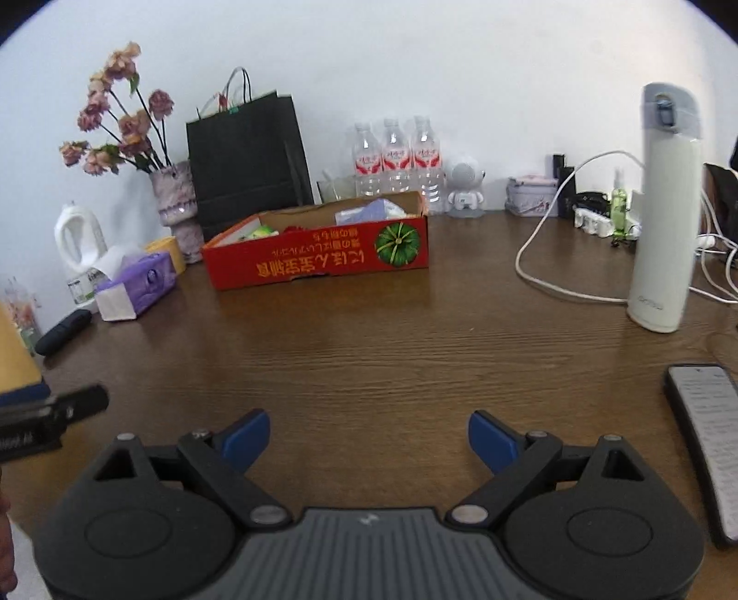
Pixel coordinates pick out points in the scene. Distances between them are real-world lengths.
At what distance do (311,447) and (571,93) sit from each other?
2.881ft

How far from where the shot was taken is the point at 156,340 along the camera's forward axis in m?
0.394

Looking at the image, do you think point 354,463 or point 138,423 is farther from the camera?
point 138,423

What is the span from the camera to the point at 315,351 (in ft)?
1.037

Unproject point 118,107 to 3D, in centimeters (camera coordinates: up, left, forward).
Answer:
(70.4, 79.6, 66.8)

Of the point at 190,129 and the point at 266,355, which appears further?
the point at 190,129

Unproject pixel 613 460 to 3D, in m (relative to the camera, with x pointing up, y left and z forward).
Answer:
(-0.035, -0.066, 0.072)

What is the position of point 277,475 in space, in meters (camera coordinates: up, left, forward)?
(-0.089, 0.059, 0.195)

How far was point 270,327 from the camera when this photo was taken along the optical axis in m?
0.372

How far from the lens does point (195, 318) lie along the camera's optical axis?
1.412 ft

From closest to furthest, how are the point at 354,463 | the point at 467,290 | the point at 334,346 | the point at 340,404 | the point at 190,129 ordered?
the point at 354,463 → the point at 340,404 → the point at 334,346 → the point at 467,290 → the point at 190,129

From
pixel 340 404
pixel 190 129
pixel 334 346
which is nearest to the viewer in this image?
pixel 340 404

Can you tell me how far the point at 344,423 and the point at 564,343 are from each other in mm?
199

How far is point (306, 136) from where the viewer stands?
704 millimetres

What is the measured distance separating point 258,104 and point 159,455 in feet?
2.488

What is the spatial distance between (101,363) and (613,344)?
60.3 cm

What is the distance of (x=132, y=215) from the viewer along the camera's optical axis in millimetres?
844

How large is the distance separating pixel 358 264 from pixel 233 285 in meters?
0.198

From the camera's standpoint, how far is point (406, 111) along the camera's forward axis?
647mm

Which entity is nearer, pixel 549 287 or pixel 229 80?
pixel 549 287

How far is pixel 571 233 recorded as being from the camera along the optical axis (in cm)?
53.3

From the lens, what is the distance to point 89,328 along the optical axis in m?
0.499

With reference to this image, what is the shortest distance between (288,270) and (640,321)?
1.453 feet
